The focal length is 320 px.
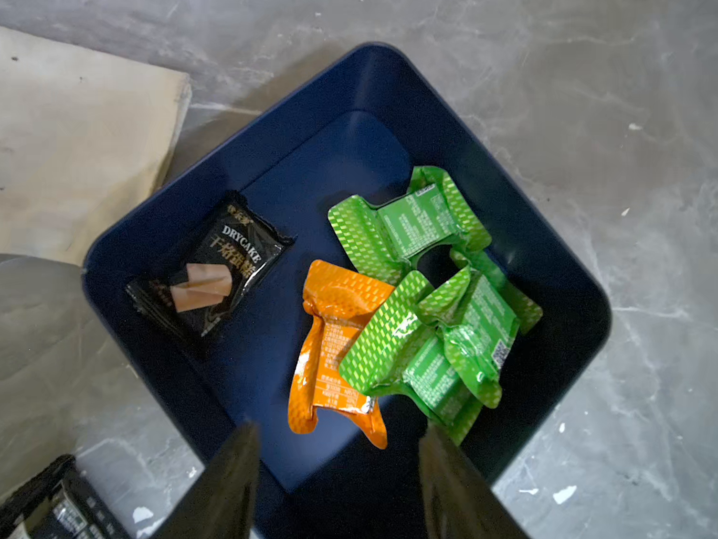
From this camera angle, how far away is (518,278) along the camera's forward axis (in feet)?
0.697

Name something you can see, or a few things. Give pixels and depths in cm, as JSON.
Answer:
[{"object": "overlapping green packets", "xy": [418, 226], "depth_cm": 19.4}, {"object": "storage box", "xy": [369, 77], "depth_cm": 18.7}, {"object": "orange packet", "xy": [334, 331], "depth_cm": 17.7}]

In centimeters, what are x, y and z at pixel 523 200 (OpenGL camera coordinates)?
(8.3, 3.3, -17.1)

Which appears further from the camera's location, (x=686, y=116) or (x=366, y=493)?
(x=686, y=116)

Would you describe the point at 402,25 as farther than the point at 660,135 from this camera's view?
No

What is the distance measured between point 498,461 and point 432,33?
262 millimetres

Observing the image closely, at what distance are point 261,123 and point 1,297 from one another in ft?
0.568

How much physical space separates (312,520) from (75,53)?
296 millimetres

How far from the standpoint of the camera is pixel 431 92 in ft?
0.559

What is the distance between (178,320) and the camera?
162mm

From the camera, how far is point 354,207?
7.60 inches

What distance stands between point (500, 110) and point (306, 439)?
247 mm

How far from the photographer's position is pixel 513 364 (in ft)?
0.646

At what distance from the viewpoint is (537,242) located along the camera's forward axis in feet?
0.598

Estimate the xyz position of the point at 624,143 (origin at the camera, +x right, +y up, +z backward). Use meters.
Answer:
(0.201, 0.090, -0.259)

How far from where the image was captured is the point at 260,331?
7.32 inches

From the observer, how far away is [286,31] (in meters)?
0.219

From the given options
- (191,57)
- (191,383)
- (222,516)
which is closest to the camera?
(222,516)
